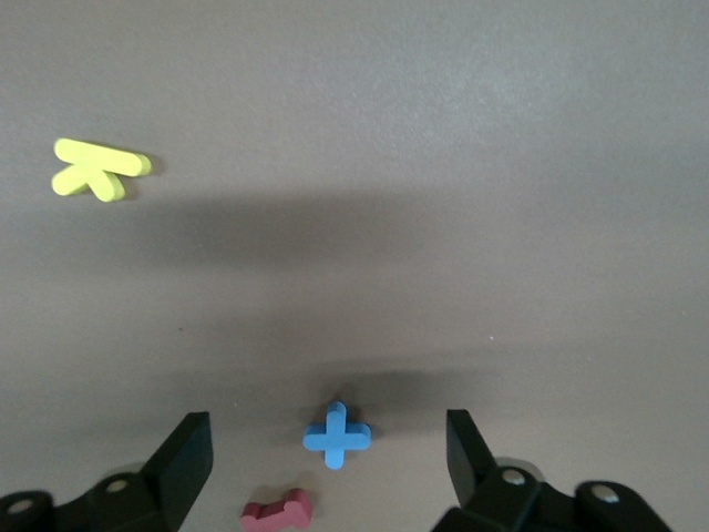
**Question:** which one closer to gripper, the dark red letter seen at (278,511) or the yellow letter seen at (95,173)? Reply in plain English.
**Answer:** Nearer: the dark red letter

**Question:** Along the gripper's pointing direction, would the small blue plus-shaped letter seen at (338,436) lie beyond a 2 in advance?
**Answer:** no

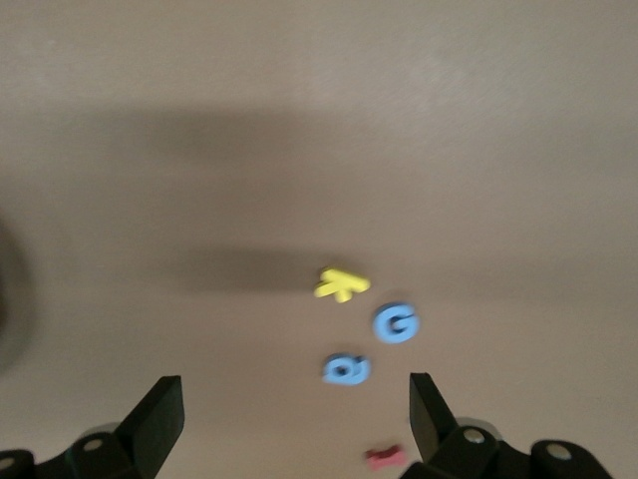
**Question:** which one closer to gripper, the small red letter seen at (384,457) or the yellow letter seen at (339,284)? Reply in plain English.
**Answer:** Nearer: the yellow letter

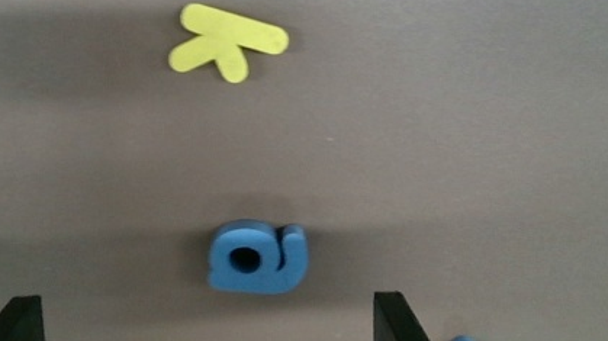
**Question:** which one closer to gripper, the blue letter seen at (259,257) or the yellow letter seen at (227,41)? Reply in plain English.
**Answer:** Nearer: the blue letter

